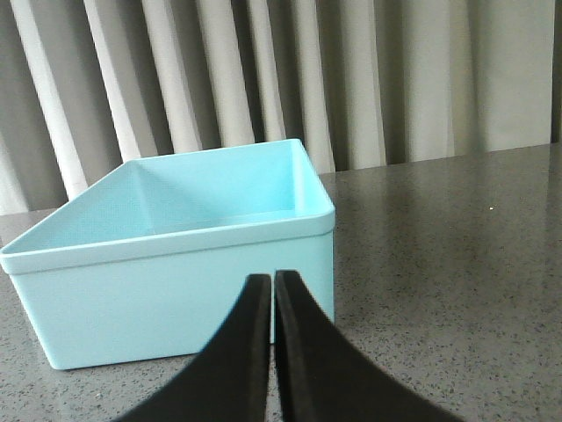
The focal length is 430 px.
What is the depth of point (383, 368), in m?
0.291
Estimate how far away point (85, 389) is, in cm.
30.8
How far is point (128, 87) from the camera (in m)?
0.726
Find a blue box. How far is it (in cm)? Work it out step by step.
Position in the image: (176, 254)
Opposite edges: (9, 276), (333, 234)
Size in the image = √((333 − 9)² + (276 − 234)²) = 327 px
Physical size ≈ 22.2 cm
Depth = focal length × physical size / size in the image = 430 × 22.2 / 327 = 29.2 cm
